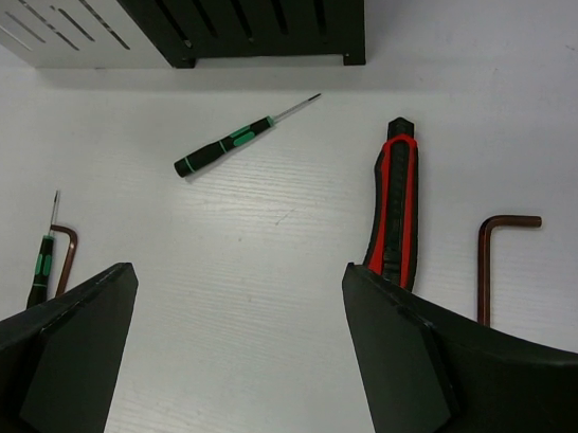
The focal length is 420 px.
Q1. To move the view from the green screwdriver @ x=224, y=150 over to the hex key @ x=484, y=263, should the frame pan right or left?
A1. right

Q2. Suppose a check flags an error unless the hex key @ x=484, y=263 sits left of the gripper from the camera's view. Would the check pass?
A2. no

